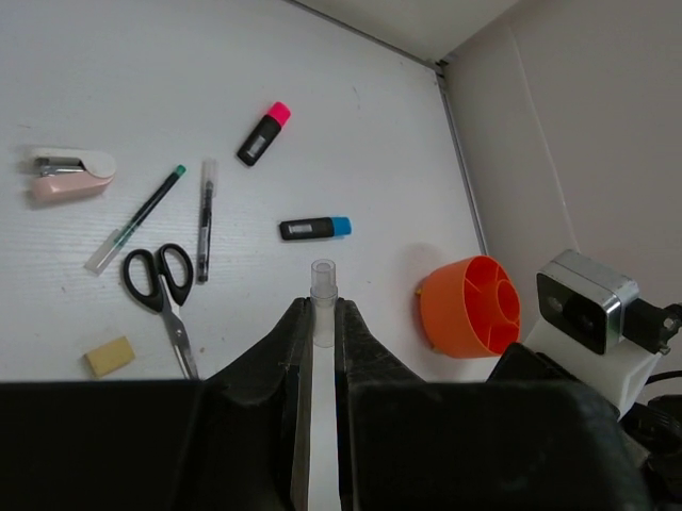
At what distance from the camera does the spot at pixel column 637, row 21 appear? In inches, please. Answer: Roughly 26.1 in
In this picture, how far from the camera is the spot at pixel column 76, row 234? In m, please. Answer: Roughly 0.361 m
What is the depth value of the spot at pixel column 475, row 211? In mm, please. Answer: Roughly 839 mm
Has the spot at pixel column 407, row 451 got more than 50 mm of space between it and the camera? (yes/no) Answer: No
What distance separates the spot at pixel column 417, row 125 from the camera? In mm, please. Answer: Roughly 768 mm
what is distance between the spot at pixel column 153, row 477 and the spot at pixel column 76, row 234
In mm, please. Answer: Roughly 399 mm
